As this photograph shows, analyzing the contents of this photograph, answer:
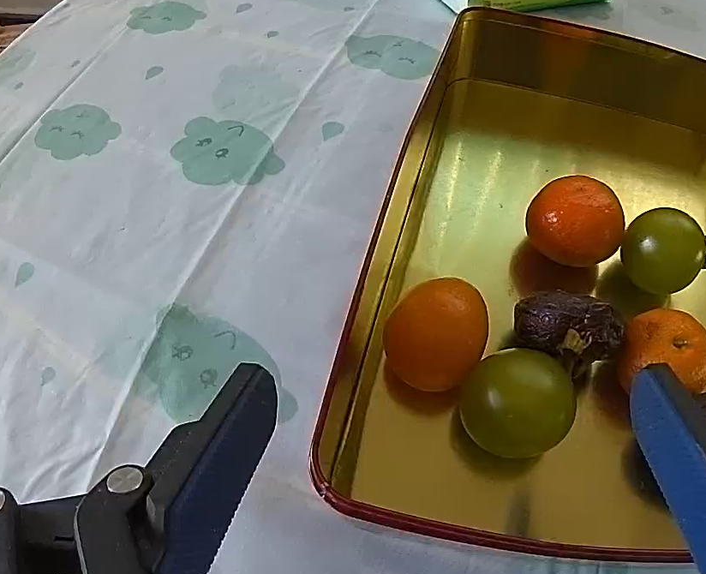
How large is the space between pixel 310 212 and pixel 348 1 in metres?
0.193

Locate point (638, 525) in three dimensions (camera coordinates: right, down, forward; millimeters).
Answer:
(95, 88, 153)

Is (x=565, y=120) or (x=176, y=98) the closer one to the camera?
(x=565, y=120)

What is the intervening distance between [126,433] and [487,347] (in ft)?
0.471

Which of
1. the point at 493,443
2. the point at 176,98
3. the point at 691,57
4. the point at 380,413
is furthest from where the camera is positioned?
the point at 176,98

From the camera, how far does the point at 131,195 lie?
0.247 metres

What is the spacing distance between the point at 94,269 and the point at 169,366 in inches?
2.59

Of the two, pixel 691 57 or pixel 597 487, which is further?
pixel 691 57

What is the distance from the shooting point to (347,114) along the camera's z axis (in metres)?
0.268

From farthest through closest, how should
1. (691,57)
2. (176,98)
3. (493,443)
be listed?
1. (176,98)
2. (691,57)
3. (493,443)

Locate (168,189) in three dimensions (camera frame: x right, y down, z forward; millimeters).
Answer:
(-93, -45, 248)

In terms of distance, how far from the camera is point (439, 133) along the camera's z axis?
246 millimetres

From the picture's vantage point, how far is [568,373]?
0.171m

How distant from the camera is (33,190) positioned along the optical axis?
0.255 m

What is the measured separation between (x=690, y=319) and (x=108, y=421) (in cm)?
22.3

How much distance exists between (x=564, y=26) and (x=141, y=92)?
24.7 centimetres

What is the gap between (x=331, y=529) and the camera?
16.6 centimetres

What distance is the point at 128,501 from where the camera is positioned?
72 mm

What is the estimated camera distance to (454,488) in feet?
0.553

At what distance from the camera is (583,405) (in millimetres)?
179

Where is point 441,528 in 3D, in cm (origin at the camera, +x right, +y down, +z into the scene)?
(1.9, 6.0, 11.9)

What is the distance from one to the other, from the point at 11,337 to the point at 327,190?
0.552ft

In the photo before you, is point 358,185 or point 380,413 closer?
point 380,413
